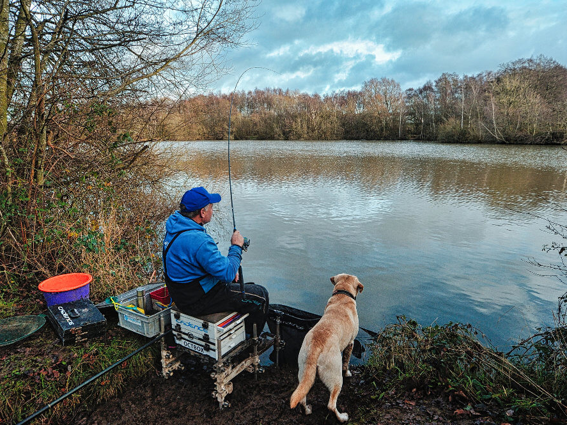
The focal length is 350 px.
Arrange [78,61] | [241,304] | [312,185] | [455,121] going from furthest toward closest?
[455,121]
[312,185]
[78,61]
[241,304]

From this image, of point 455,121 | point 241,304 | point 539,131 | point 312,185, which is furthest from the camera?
point 455,121

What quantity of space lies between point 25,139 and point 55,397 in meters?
3.55

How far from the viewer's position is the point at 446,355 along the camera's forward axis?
352cm

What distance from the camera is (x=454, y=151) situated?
90.6ft

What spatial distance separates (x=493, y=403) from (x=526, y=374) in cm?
69

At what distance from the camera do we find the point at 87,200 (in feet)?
18.4

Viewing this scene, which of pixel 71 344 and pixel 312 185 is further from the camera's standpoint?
pixel 312 185

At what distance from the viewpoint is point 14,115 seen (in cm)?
496

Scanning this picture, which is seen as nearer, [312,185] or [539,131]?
[312,185]

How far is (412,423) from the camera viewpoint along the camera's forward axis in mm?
2794

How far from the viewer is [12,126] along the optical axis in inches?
192

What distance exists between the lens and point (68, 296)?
12.6 ft

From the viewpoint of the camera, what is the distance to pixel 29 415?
2766 mm

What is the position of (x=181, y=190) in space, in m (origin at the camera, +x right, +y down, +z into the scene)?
(-2.62, -0.58, 9.17)

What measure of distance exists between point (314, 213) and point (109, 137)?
5986 mm

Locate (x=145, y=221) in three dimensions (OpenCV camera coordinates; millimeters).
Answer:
(-2598, 168, 6695)

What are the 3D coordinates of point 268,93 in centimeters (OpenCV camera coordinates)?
(-220, -1711, 5099)

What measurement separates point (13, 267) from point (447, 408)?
5.11m

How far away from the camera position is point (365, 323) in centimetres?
485

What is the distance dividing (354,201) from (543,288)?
6.39m

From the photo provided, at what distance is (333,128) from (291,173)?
107 ft

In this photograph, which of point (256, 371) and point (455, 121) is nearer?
point (256, 371)
